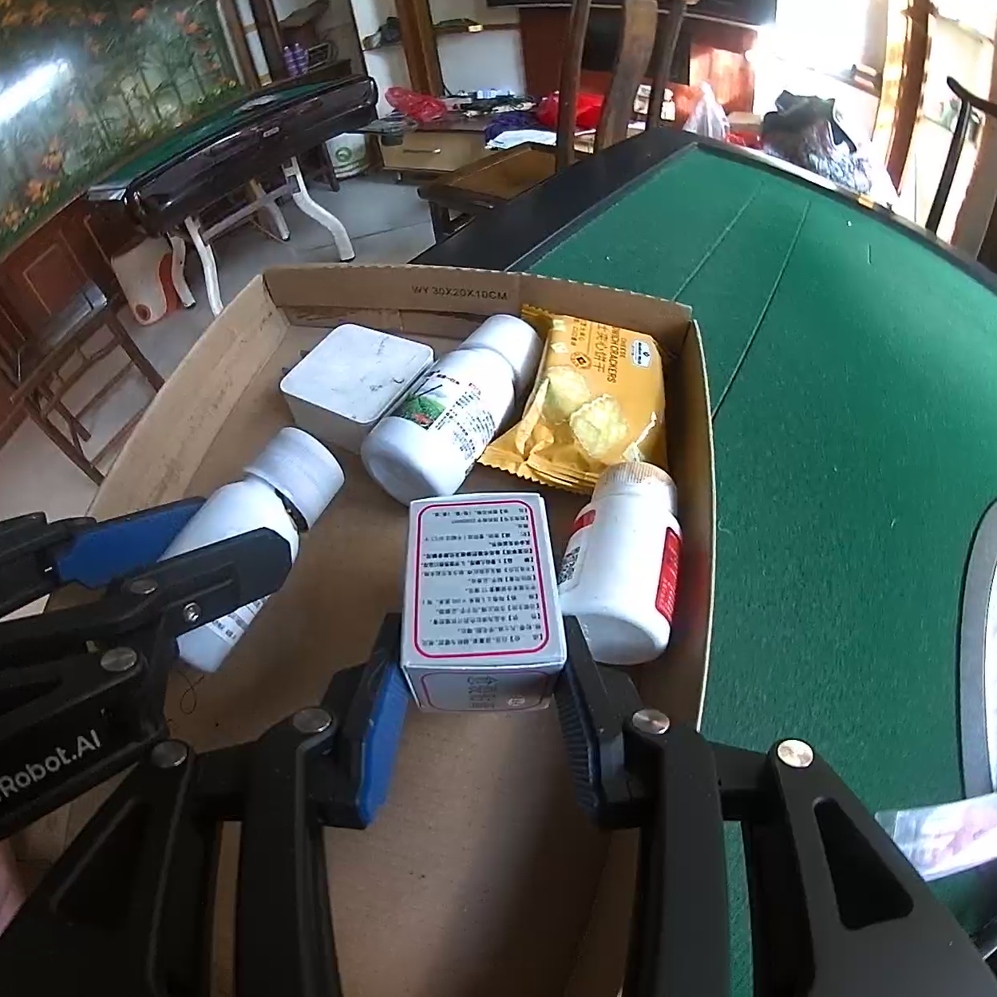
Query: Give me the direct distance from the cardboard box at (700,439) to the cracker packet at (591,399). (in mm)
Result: 40 mm
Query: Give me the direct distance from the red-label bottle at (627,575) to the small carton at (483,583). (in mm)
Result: 41 mm
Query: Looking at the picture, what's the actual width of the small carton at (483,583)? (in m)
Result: 0.03 m
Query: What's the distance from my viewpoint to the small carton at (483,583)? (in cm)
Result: 11 cm
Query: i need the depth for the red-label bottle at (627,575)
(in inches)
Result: 5 in
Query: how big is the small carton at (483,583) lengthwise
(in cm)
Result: 5 cm
